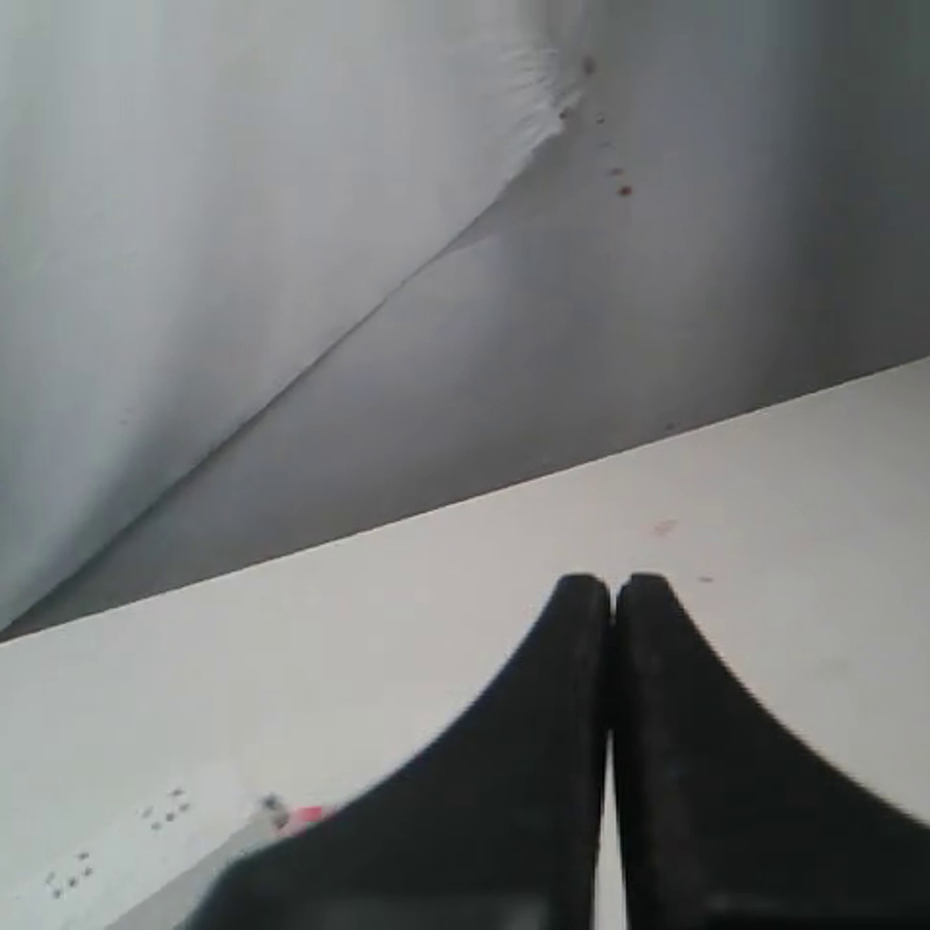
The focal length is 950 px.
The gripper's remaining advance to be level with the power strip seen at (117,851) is 23cm.
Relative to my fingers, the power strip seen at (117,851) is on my left.
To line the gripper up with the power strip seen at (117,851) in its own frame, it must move 25cm down.
